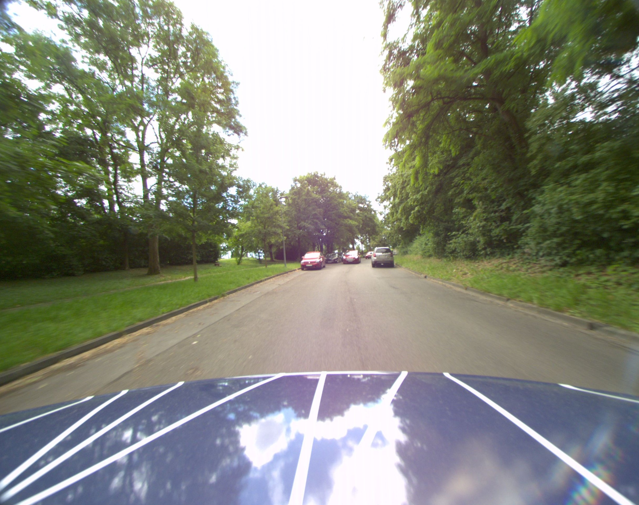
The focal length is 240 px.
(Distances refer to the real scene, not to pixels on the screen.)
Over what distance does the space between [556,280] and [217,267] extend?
25611 millimetres

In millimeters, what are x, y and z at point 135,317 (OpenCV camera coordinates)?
(-4353, 1534, 5719)

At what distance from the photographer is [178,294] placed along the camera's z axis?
8.28 metres

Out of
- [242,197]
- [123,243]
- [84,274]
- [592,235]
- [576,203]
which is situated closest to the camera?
[576,203]

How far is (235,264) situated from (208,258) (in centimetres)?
312

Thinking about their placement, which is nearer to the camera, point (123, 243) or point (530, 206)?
point (530, 206)

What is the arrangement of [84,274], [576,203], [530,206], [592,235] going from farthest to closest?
1. [84,274]
2. [530,206]
3. [592,235]
4. [576,203]

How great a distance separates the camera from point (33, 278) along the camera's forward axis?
12397mm

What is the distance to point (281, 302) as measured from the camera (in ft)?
26.2

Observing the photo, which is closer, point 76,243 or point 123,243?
point 76,243

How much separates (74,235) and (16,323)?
1034cm

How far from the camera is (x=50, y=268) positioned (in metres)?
12.9

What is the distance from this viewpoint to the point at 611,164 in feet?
16.4

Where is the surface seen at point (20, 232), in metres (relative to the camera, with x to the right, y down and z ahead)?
(-13.06, -0.86, 10.70)

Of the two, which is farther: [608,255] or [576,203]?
[608,255]

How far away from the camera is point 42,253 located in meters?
12.1

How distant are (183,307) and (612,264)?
36.4 feet

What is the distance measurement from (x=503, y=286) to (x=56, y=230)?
68.0 feet

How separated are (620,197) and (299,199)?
84.0 feet

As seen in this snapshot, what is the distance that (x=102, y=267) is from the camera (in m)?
16.1

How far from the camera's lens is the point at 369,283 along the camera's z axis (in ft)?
37.3

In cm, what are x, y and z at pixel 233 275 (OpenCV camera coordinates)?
(-531, 141, 1478)

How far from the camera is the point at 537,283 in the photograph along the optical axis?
6.35 meters
